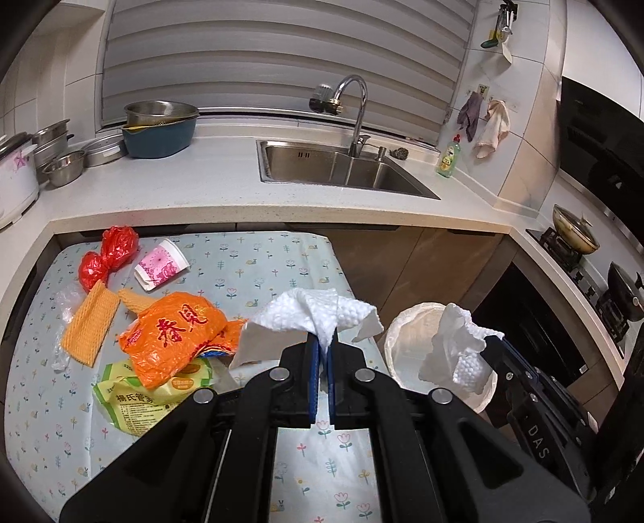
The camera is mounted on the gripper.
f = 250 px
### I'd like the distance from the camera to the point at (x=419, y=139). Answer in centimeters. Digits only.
113.5

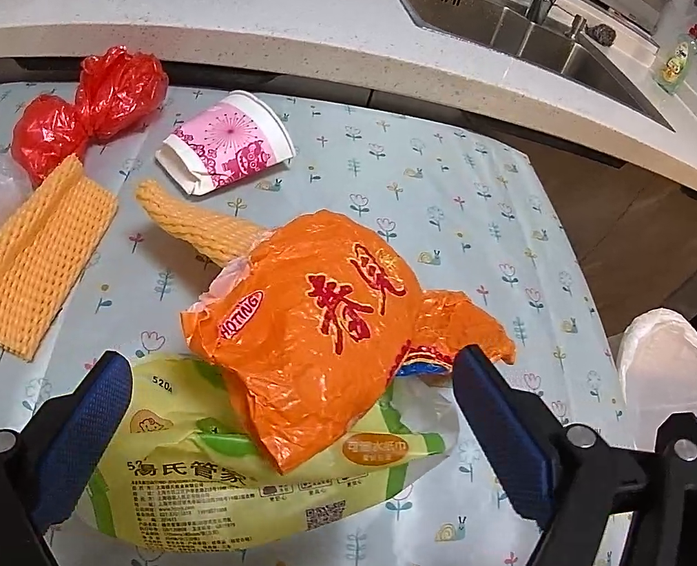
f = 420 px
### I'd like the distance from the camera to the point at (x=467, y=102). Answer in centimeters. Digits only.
42.3

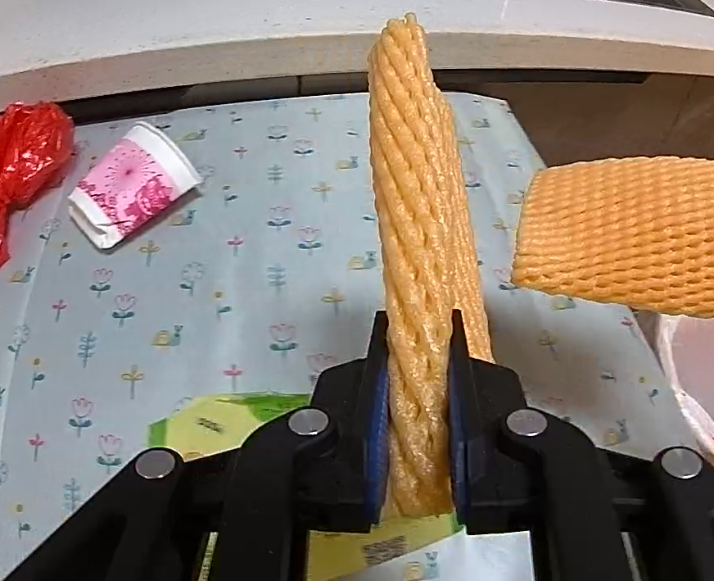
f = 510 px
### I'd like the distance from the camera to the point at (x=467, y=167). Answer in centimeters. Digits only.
39.4

